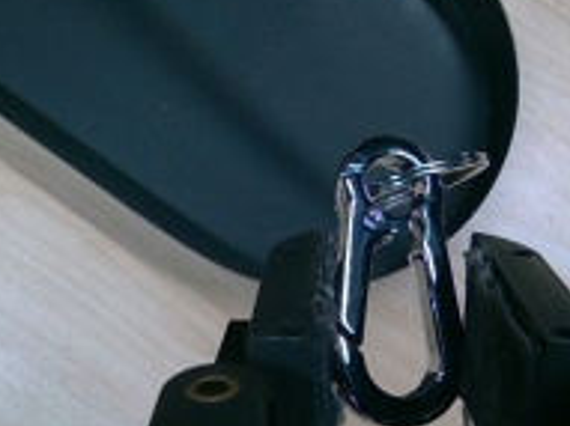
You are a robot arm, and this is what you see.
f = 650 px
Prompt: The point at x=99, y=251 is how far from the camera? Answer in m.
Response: From where the picture was taken, the point at x=99, y=251 is about 0.258 m away.

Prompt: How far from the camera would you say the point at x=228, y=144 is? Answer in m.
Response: The camera sees the point at x=228, y=144 at a depth of 0.265 m.

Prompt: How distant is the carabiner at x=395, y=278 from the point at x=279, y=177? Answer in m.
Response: The vector from the point at x=279, y=177 to the carabiner at x=395, y=278 has a length of 0.062 m.

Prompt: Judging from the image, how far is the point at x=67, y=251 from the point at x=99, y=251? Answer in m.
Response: The straight-line distance between the point at x=67, y=251 and the point at x=99, y=251 is 0.012 m.

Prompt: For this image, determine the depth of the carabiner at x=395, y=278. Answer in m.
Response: From the lens, the carabiner at x=395, y=278 is about 0.259 m away.

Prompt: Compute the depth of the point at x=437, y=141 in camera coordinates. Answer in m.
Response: The photo places the point at x=437, y=141 at a depth of 0.266 m.

